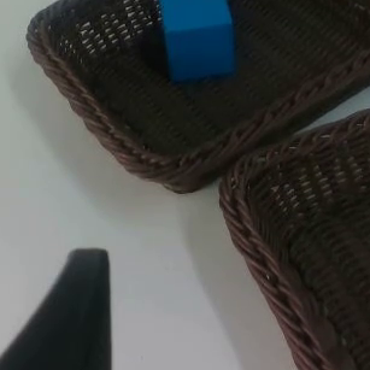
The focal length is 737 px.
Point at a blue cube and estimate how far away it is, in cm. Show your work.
Pixel: (197, 31)
Edge pixels: (164, 38), (233, 28)
Size in the image = √((233 - 164)² + (38 - 28)²) = 70 px
Physical size ≈ 4.9 cm
Depth = focal length × physical size / size in the image = 737 × 4.9 / 70 = 51.6 cm
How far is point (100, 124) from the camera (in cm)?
47.5
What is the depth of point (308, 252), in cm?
46.3
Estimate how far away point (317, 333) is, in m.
0.388
